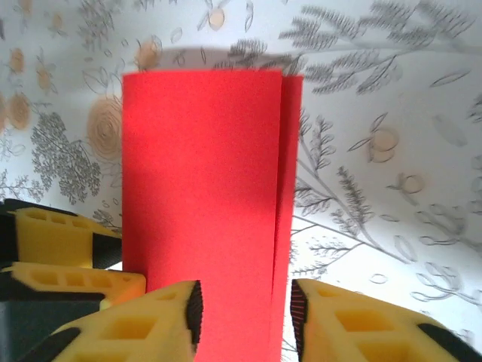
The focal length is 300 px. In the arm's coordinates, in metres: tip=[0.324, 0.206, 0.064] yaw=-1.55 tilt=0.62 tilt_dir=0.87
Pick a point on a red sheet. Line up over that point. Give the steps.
Red sheet: at (203, 191)
Where the gripper would land: (296, 251)
Offset right in the image ≈ -0.041 m
Offset up in the image ≈ 0.029 m
Image right, in the arm's axes = (cos(yaw), sin(yaw)) = (cos(-1.55), sin(-1.55)) = (0.021, -1.000)
Image up, in the arm's axes = (-sin(yaw), cos(yaw)) = (1.000, 0.021)
Move = offset right · image right + offset up · image up = -0.041 · (0.021, -1.000) + 0.029 · (1.000, 0.021) = (0.028, 0.042) m
Goal = tip + move = (0.324, 0.206) + (0.028, 0.042) = (0.352, 0.248) m
Length of the move = √(0.028² + 0.042²) = 0.050 m
Already lined up (within 0.02 m)? 0.050 ≥ 0.02, so no
